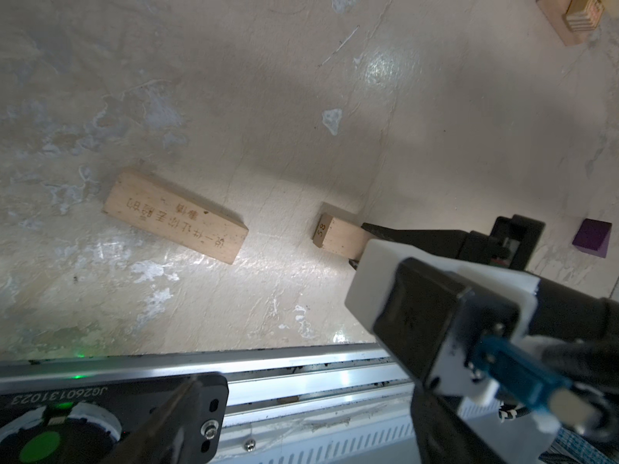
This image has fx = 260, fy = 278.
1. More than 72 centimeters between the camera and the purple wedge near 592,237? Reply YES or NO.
NO
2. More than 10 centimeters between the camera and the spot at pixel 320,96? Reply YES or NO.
YES
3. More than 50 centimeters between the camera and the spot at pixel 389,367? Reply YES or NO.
NO
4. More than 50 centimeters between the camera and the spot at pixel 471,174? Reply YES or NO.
NO
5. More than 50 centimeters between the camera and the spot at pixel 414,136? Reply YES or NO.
NO
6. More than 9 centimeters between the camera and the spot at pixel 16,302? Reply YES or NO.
YES
